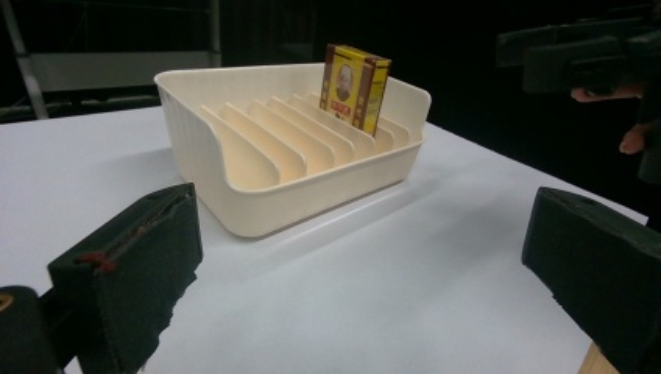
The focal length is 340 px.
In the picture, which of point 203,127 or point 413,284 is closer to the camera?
point 203,127

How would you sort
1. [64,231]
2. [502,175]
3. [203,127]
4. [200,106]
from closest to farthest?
[203,127]
[64,231]
[200,106]
[502,175]

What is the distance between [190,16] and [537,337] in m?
2.017

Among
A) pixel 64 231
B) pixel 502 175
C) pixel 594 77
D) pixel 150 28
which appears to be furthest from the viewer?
pixel 150 28

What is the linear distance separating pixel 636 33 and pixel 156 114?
46.5 centimetres

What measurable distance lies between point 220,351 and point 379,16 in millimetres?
1159

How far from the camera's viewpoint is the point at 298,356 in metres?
0.188

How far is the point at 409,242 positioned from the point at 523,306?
93mm

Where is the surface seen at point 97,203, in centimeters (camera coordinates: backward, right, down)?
(-27.1, -18.8, 1.3)

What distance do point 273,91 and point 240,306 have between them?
0.744 feet

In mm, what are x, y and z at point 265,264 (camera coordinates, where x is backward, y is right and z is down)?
(-243, -47, 55)

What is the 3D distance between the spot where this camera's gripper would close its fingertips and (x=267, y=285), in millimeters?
137

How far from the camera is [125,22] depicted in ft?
5.298

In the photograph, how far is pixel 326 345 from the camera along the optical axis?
0.643 feet

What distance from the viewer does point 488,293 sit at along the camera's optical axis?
0.815ft

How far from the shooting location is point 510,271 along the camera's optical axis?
27.3 centimetres

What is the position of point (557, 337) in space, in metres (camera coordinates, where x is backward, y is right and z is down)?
(-0.224, 0.151, 0.100)

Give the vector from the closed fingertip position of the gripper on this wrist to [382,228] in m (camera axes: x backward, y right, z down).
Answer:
(-0.183, 0.036, 0.028)

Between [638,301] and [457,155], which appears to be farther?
[457,155]

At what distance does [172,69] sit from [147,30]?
0.221 m

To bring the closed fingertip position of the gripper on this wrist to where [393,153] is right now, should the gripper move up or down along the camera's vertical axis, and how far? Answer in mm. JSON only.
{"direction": "up", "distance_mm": 39}

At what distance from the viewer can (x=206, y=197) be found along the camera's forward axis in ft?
0.881

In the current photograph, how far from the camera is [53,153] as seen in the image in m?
0.322

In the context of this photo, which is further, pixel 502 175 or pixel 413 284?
pixel 502 175

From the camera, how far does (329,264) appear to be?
9.91 inches

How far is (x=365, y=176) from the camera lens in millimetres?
308

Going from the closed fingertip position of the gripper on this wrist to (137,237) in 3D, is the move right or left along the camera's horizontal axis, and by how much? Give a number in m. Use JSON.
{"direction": "left", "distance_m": 0.045}
